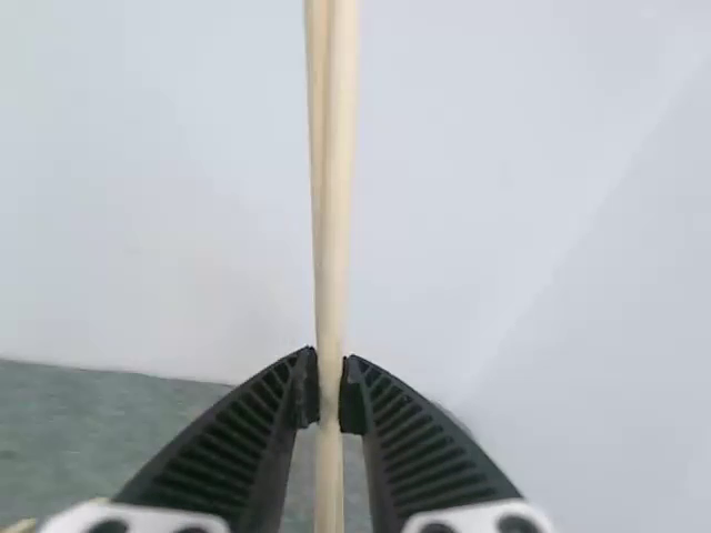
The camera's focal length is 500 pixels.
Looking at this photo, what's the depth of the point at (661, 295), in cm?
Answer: 42.9 cm
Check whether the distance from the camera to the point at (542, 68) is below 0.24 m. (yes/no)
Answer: no
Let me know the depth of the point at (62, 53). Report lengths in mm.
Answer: 328 mm
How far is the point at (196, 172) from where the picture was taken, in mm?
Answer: 408 mm
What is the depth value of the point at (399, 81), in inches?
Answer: 15.7 in
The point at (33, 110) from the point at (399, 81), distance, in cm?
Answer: 26.4 cm
